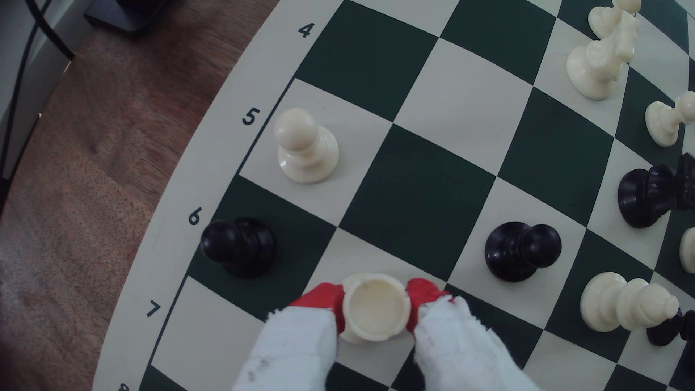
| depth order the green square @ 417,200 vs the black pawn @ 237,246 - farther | the green square |
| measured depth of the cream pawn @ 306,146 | 12 cm |
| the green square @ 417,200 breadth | 4 cm |
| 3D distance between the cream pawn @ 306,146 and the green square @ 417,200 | 4 cm |
